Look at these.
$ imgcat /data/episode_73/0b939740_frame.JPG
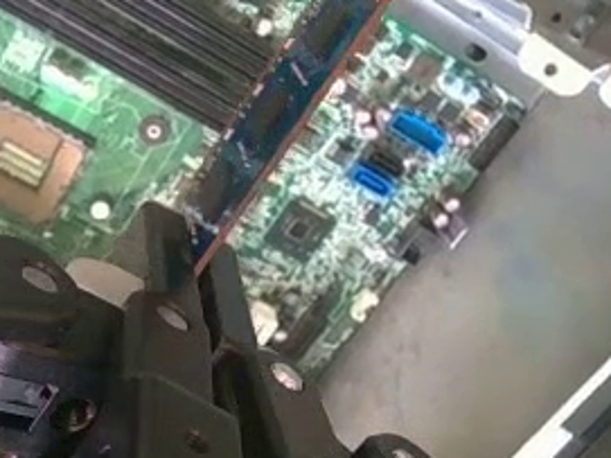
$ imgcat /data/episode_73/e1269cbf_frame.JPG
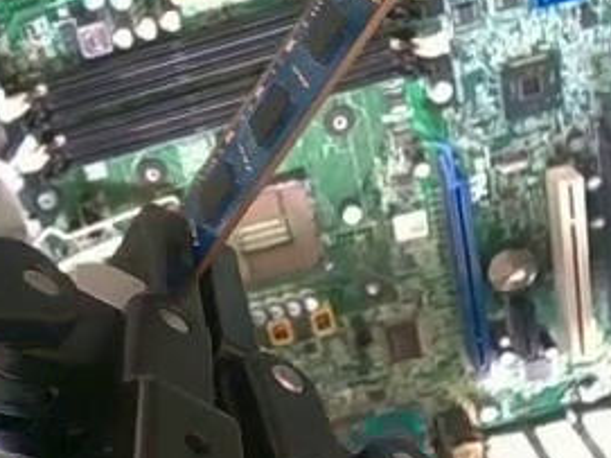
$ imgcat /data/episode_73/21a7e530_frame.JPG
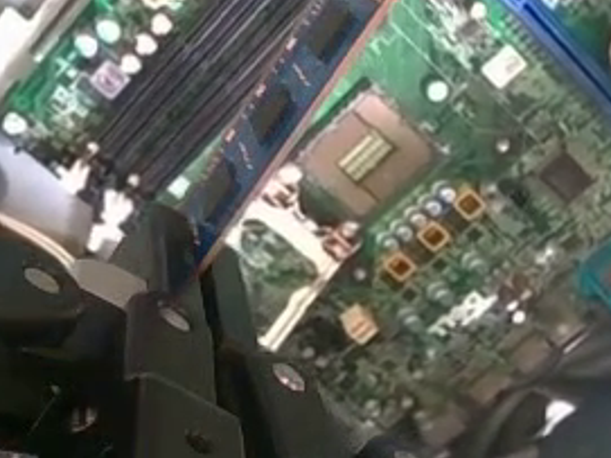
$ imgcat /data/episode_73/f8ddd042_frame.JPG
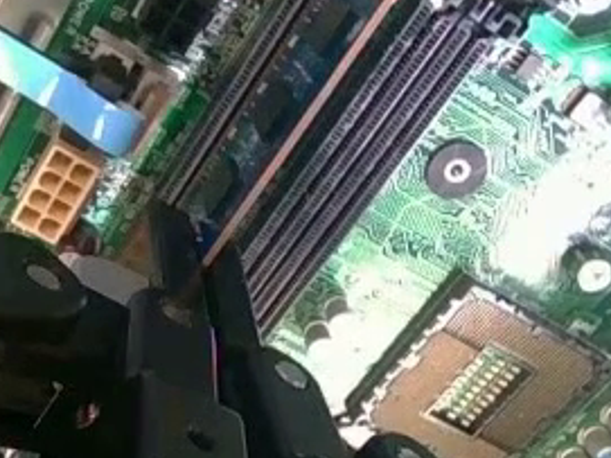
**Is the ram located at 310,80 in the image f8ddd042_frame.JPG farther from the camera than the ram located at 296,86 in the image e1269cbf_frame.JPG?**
Yes.

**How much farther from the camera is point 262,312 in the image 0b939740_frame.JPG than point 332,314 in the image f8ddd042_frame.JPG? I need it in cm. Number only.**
17.8

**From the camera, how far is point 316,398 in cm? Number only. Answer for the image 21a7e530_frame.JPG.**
12.0

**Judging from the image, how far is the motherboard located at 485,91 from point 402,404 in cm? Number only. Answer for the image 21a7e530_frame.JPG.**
14.5

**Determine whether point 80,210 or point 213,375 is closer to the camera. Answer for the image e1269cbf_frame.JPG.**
point 213,375

